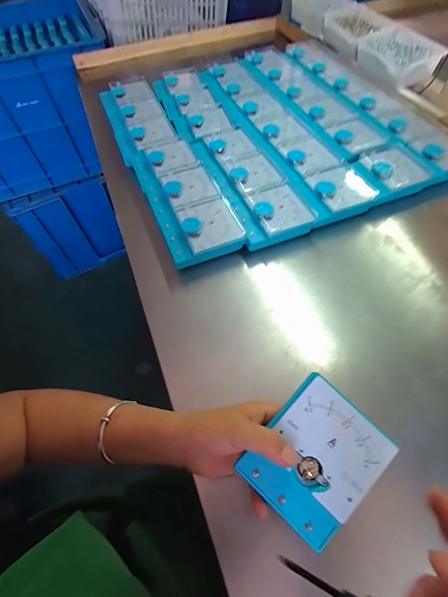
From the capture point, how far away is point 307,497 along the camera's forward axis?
251 mm

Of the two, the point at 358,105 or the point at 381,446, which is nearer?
the point at 381,446

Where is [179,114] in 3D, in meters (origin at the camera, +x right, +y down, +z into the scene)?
(-0.094, -0.398, 0.653)

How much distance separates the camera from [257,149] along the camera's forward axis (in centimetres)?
56.4

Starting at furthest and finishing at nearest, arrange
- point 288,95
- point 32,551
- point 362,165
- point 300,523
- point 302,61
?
1. point 302,61
2. point 288,95
3. point 362,165
4. point 300,523
5. point 32,551

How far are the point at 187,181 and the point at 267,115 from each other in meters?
0.253

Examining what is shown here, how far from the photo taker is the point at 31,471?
29.6 centimetres

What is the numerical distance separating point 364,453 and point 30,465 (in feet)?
1.038

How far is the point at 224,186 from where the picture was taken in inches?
20.34

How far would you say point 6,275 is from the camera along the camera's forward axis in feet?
4.975

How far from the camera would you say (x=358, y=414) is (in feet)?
0.867

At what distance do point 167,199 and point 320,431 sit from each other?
0.410 meters

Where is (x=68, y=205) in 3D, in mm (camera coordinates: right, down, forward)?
(-632, -377, 1234)

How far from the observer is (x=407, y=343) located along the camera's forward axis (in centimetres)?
38.8

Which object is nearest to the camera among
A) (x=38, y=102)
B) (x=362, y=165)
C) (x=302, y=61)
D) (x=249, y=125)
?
(x=362, y=165)

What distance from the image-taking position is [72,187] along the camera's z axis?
118.8cm

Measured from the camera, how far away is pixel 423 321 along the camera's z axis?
397 mm

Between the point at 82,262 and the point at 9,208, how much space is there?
0.367 metres

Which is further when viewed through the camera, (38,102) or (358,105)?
(38,102)

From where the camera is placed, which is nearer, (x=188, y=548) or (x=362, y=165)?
(x=188, y=548)

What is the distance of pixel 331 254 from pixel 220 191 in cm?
21.1

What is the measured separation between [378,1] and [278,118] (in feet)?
2.963

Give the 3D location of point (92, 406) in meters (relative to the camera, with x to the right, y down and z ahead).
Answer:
(-0.140, 0.116, 0.320)
